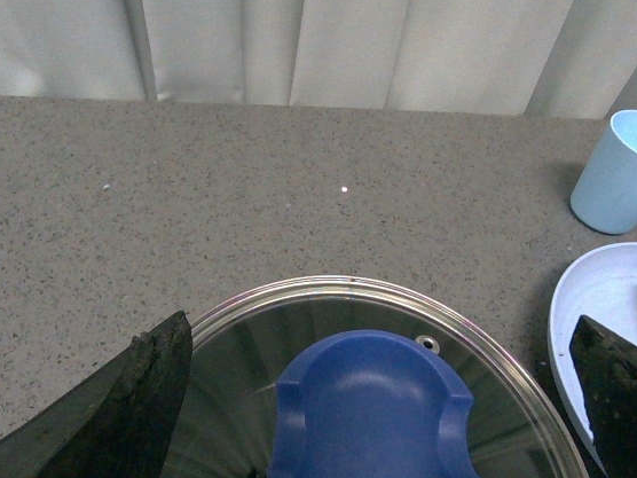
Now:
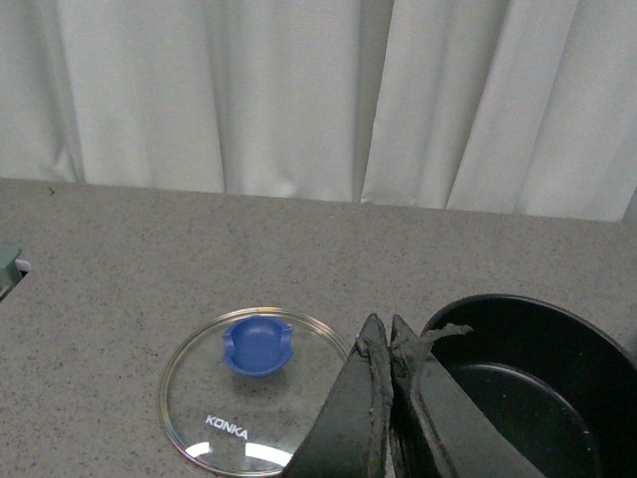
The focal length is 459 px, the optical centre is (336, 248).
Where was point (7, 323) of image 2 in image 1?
out of view
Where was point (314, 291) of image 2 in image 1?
[39, 265]
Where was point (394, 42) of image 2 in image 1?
out of view
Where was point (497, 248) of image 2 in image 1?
[356, 163]
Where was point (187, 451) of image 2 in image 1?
out of view
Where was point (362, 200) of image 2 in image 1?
[159, 96]
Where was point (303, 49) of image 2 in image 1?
out of view
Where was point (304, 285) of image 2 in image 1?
[22, 255]
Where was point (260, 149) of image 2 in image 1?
out of view
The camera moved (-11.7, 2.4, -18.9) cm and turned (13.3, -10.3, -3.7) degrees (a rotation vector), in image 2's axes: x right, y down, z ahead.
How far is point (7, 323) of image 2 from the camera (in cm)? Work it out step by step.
Match in image 1: out of view, so can't triangulate
Depth ≈ 44.0 cm
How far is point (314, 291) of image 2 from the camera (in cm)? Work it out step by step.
Match in image 1: (39, 265)
Lens distortion: small
Corrected for the turn = (39, 265) rotated by (-13.3, 10.3, 3.7) degrees = (135, 352)
Disparity in x = 135 − 314 = -179 px
Pixels from centre = 135 − 336 = -201 px
Depth = (focal length × move right − pixels from centre × move ahead) ÷ disparity = (459 × (-11.7) − (-201) × (-18.9)) ÷ (-179) = (-5370.3 − 3798.9) ÷ (-179) = -9169.2 ÷ (-179) = 51.2 cm
